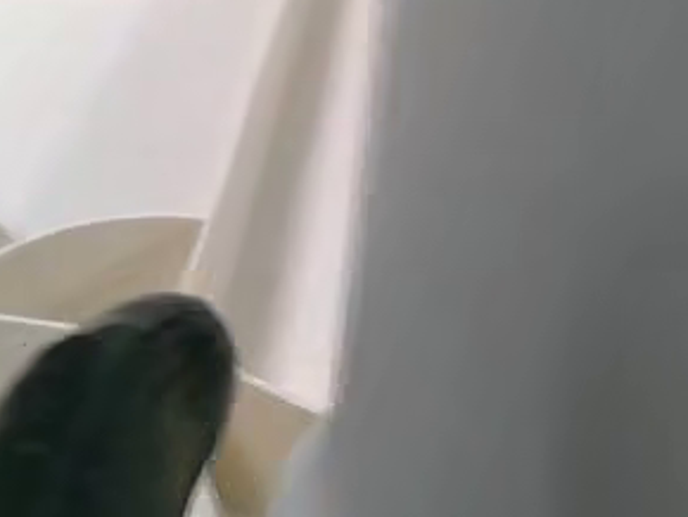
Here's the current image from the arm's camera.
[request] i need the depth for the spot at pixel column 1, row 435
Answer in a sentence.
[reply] Looking through the camera, the spot at pixel column 1, row 435 is about 67mm away.
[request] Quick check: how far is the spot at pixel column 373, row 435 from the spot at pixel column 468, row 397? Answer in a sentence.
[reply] As the crow flies, the spot at pixel column 373, row 435 to the spot at pixel column 468, row 397 is 10mm.
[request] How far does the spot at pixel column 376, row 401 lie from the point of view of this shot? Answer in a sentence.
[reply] The spot at pixel column 376, row 401 sits 63mm from the camera.
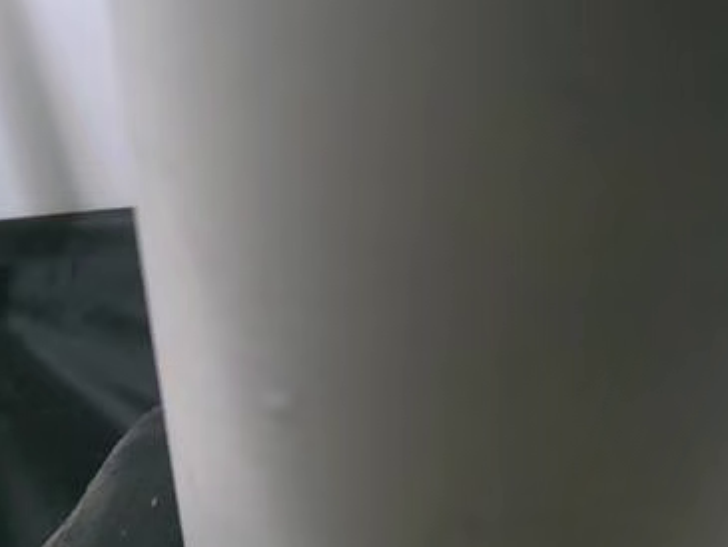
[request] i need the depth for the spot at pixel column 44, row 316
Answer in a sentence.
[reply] Looking through the camera, the spot at pixel column 44, row 316 is about 447mm away.
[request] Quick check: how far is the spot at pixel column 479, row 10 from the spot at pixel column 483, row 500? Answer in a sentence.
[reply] As the crow flies, the spot at pixel column 479, row 10 to the spot at pixel column 483, row 500 is 31mm.
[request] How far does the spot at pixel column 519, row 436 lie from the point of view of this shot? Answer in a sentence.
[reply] The spot at pixel column 519, row 436 sits 52mm from the camera.
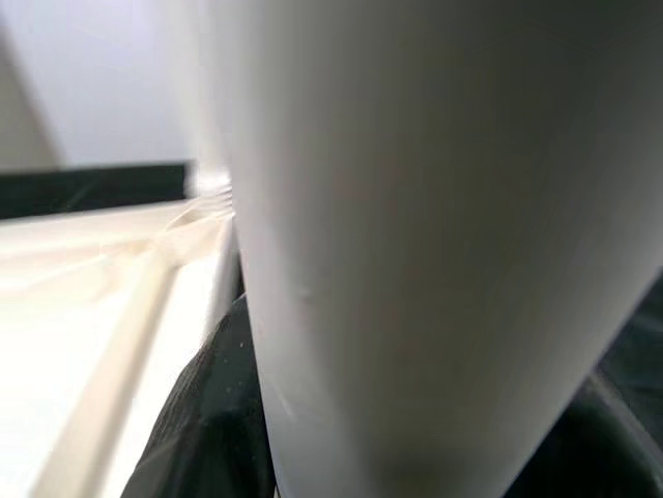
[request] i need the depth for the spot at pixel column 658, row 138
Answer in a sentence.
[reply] Looking through the camera, the spot at pixel column 658, row 138 is about 48mm away.
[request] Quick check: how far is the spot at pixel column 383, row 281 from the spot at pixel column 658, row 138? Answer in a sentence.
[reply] As the crow flies, the spot at pixel column 383, row 281 to the spot at pixel column 658, row 138 is 36mm.
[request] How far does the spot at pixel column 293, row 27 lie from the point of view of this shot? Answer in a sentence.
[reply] The spot at pixel column 293, row 27 sits 42mm from the camera.
